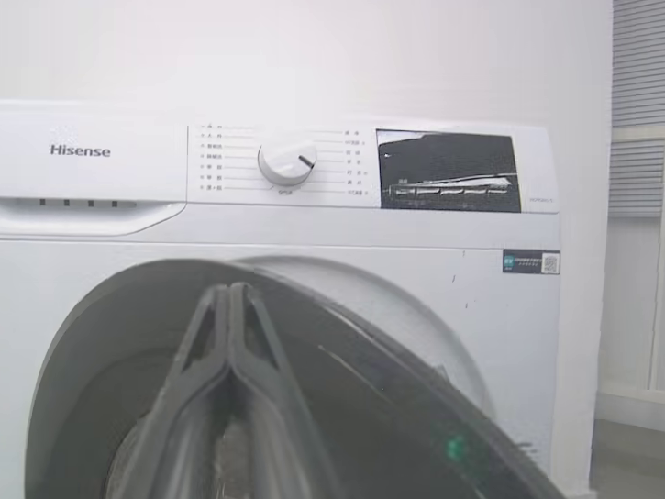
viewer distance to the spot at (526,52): 121.9 centimeters
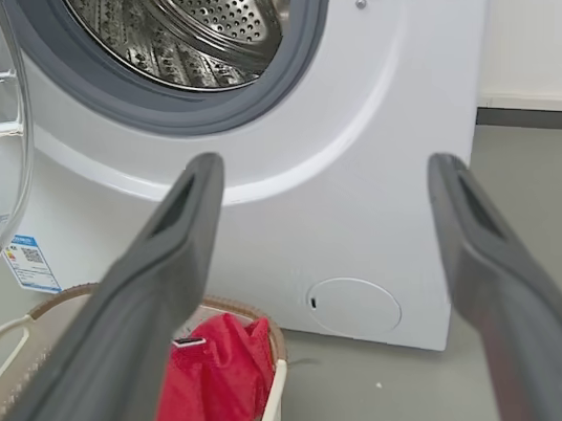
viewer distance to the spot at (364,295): 61.5 centimeters
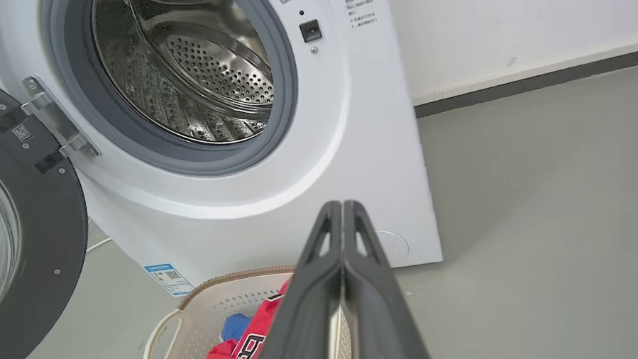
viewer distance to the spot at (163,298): 86.7 centimeters
